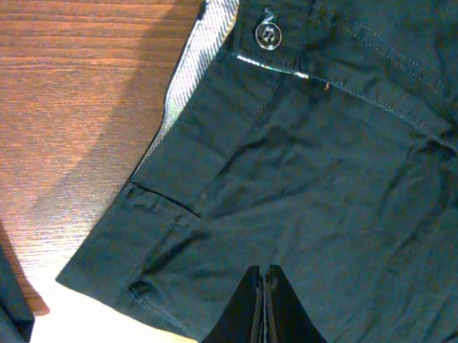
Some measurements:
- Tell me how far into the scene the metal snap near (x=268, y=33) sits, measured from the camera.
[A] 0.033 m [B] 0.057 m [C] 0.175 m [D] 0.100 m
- [C] 0.175 m
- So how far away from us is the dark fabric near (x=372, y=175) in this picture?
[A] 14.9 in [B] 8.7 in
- [B] 8.7 in
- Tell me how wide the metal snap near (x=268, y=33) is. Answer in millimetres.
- 15 mm
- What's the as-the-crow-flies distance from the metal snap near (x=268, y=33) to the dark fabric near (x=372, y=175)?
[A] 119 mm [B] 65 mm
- [A] 119 mm
